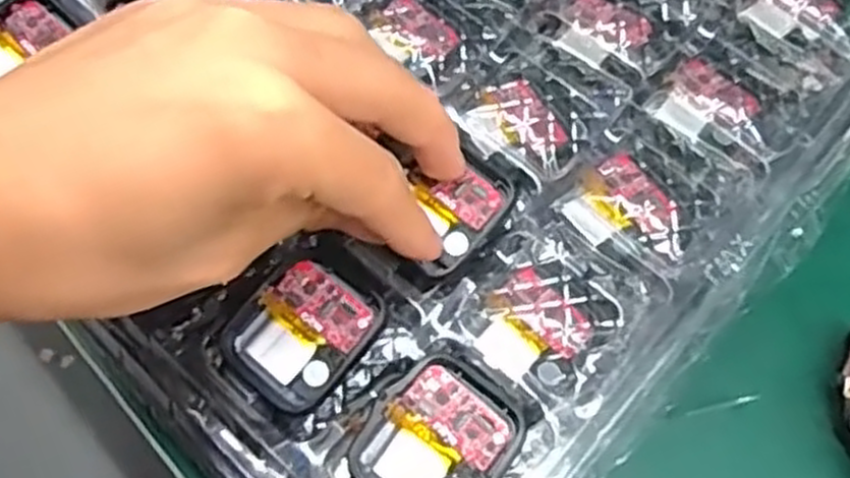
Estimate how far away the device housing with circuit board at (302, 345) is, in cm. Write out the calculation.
Edge pixels: (346, 277), (253, 390)
True span ≈ 4.4 cm
Span in the image = √((346 − 253)² + (390 − 277)²) = 146 px
Focal length ≈ 810 px
Distance = focal length × true span ÷ span in the image = 810 × 4.4 ÷ 146 = 24.4 cm
